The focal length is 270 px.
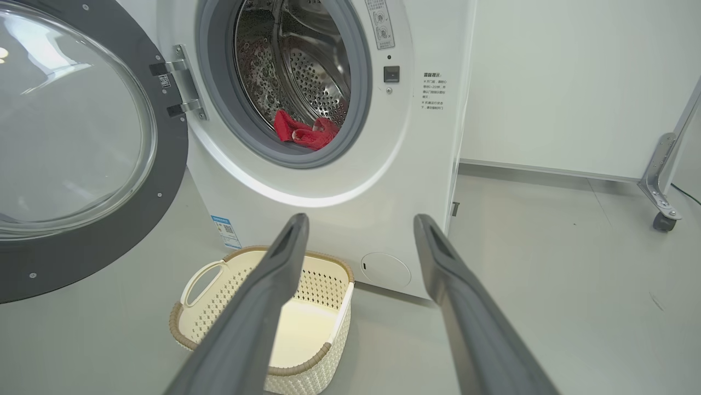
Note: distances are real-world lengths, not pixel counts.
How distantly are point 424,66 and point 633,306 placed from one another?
25.79 inches

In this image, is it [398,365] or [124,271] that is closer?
[398,365]

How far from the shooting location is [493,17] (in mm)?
731

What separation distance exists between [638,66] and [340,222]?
35.40 inches

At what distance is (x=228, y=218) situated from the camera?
2.156 feet

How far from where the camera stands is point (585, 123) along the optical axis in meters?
0.78

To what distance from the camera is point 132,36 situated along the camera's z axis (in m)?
0.40

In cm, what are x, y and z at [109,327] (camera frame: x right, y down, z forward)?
(-53.3, 24.4, 58.3)

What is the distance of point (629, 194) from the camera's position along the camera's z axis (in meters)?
0.86

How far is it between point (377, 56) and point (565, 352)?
588 mm

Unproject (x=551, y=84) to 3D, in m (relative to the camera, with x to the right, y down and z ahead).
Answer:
(0.593, -0.393, 0.761)

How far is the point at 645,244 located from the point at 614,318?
32.7 cm

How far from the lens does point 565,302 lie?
0.56 m

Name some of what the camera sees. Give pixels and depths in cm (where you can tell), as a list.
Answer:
- caster (664, 225)
- white wall (547, 82): 76.1 cm
- red clothes (304, 132): 55.6 cm
- basket (181, 329): 41.0 cm

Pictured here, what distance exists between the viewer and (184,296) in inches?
17.70

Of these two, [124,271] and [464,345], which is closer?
[464,345]

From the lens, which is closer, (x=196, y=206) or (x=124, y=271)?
(x=124, y=271)

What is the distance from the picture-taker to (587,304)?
0.55 metres
